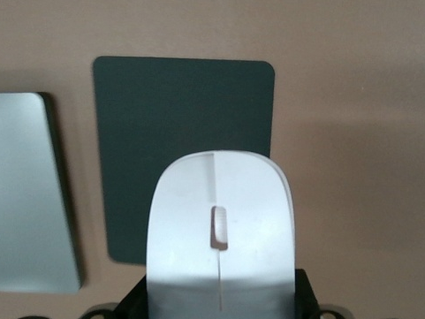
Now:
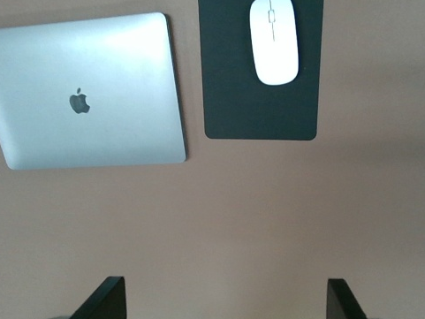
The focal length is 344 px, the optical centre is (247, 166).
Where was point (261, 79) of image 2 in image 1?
hidden
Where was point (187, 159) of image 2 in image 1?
[83, 287]
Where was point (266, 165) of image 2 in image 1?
hidden
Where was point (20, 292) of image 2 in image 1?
out of view
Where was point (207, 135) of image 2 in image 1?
[111, 258]
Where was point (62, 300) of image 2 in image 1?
out of view
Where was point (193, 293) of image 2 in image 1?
out of view
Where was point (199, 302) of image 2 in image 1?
out of view
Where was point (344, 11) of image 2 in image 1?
[304, 106]
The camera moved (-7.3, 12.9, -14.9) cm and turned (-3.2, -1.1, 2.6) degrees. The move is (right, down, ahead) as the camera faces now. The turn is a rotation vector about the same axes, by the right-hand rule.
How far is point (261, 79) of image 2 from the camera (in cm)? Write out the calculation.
In image 1: hidden, so can't triangulate
Depth ≈ 46.4 cm
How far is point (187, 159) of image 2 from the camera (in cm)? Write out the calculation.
In image 1: (83, 287)
Lens distortion: small
Without the rotation = (83, 287) rotated by (3.2, 1.1, -2.6) degrees = (99, 272)
Shift in y = 272 - 159 = 113 px
Pixels from centre = 272 - 166 = 106 px
Depth = (focal length · move down - pixels from centre · move ahead) / shift = (344 · 12.9 - 106 · (-14.9)) / 113 = (4437.6 - (-1579.4)) / 113 = 6017 / 113 = 53.2 cm
